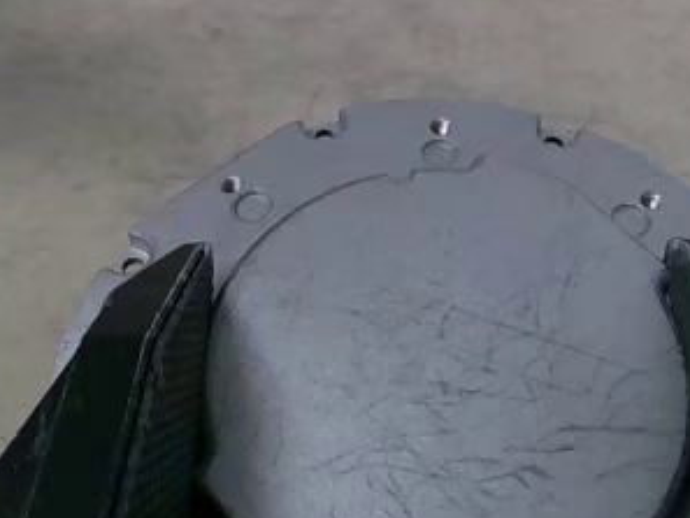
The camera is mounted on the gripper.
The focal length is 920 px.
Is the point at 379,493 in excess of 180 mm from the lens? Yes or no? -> No
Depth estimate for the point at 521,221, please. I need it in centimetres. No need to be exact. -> 11 cm
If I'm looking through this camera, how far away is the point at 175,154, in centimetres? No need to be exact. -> 15 cm
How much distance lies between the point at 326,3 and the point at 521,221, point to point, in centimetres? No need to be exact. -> 8 cm
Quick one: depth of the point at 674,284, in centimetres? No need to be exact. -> 10 cm
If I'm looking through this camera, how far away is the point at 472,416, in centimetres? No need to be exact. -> 9 cm
